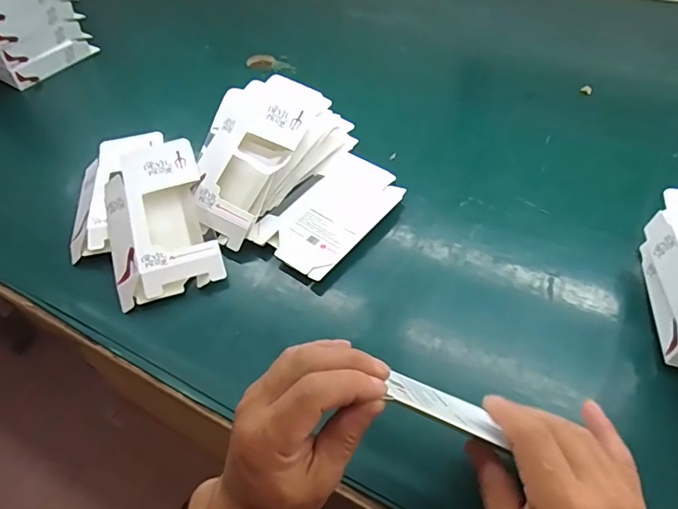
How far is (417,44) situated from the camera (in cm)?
121.0

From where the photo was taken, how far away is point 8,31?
0.84 metres

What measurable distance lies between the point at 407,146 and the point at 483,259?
258 millimetres

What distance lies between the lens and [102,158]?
722 mm

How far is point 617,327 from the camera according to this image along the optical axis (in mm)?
521

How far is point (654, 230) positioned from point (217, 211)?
515mm

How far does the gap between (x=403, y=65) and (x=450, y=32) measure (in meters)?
0.17

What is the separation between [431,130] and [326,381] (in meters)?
0.62

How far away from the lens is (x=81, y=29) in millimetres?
983

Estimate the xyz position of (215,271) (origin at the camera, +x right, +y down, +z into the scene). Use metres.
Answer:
(-0.149, 0.021, 0.576)

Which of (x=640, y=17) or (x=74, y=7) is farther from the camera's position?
(x=640, y=17)

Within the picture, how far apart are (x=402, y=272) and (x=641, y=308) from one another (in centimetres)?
26.7

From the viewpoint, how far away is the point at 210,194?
2.067 feet

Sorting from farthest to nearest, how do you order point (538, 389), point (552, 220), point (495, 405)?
point (552, 220) → point (538, 389) → point (495, 405)

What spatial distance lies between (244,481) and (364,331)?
278 millimetres

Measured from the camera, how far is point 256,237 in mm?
609

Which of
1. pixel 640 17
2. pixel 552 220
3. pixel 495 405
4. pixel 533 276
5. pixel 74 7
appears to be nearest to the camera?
pixel 495 405

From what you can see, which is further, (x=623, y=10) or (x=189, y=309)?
(x=623, y=10)

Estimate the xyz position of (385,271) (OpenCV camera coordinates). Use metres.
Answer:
(0.057, 0.020, 0.585)

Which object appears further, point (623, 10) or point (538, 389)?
point (623, 10)

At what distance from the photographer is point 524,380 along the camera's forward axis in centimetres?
47.9

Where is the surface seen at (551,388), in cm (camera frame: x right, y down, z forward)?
(21.2, 13.4, 47.6)

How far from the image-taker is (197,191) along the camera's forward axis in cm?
63.7
